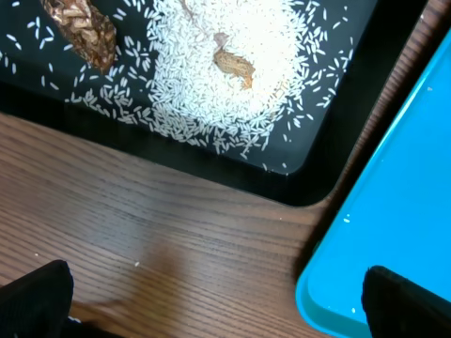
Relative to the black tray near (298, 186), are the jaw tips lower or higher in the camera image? Lower.
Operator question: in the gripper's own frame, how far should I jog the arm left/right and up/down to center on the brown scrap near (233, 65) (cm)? Right: 1.0 centimeters and up: 4.6 centimeters.
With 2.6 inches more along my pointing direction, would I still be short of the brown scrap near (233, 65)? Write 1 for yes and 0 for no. 1
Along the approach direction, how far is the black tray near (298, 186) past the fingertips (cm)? 13.1 centimeters.
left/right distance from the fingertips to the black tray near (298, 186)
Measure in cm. Right: 6.0 centimeters.
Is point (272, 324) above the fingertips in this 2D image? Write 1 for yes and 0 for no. 0.
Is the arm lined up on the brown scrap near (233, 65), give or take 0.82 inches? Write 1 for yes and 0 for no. 0
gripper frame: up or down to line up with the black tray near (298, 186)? Down.
